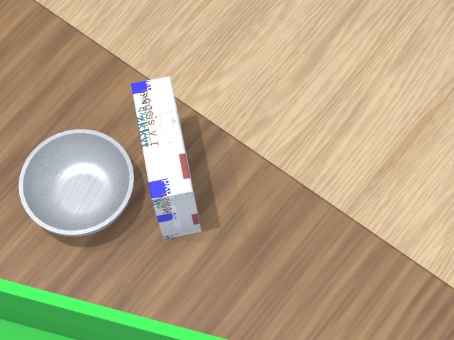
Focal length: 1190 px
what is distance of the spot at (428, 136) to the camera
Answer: approximately 1.553 metres
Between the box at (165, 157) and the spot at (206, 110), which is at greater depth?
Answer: the spot at (206, 110)
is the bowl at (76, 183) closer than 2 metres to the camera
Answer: yes
